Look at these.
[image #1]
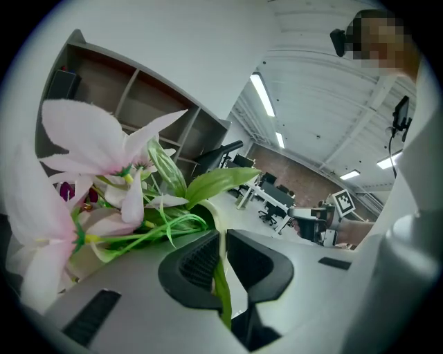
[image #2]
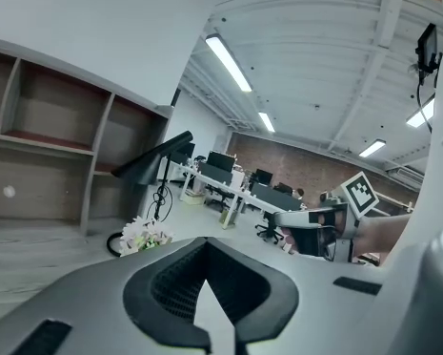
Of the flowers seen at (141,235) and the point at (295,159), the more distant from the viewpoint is the point at (295,159).
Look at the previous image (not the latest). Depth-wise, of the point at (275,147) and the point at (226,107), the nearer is the point at (226,107).
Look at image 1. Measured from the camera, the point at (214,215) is 0.11 m away.
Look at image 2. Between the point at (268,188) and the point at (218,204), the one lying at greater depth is the point at (218,204).
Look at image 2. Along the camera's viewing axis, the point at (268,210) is 2.21 m out.
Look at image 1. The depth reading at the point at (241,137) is 4.94 m.
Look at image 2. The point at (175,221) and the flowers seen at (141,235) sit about 2.03 m from each other.
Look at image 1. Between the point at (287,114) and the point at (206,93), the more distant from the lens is the point at (287,114).
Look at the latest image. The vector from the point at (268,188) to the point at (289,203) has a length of 0.40 m.
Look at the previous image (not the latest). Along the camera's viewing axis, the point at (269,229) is 2.42 m out.
